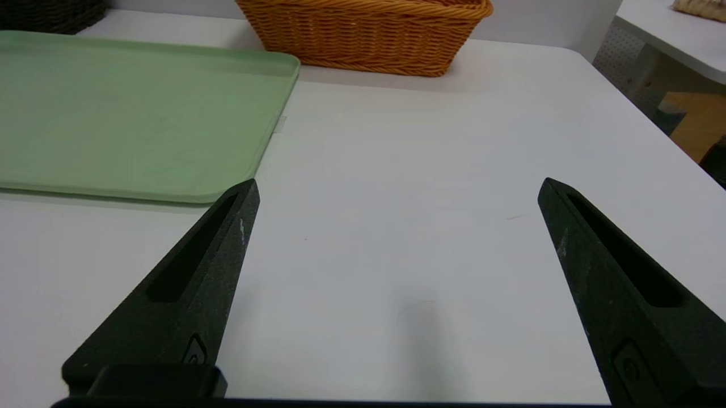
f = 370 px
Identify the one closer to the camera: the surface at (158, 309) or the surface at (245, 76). the surface at (158, 309)
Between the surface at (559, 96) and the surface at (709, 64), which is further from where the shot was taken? the surface at (709, 64)
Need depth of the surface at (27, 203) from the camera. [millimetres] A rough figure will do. about 251 millimeters
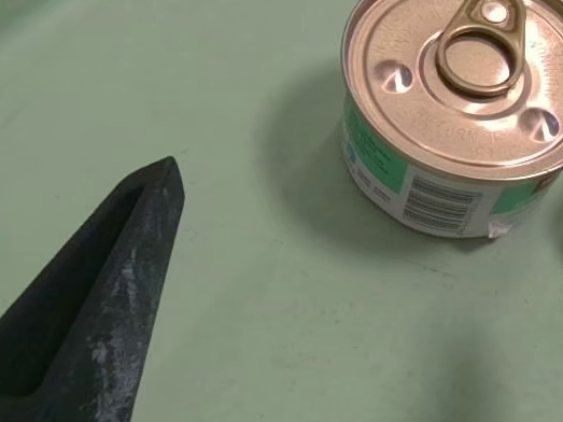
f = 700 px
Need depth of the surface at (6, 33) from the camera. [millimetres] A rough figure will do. about 212 millimeters
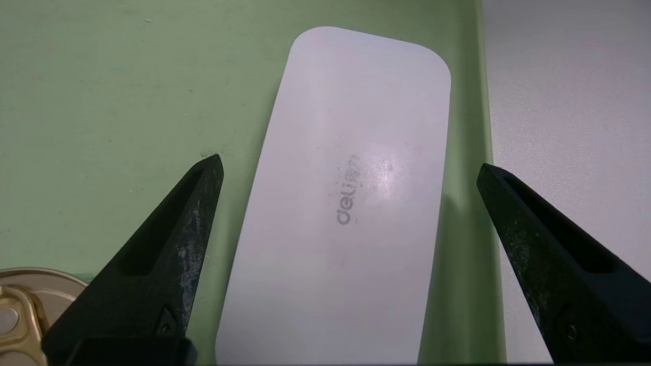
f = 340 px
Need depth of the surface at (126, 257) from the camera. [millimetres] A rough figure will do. about 77 millimeters
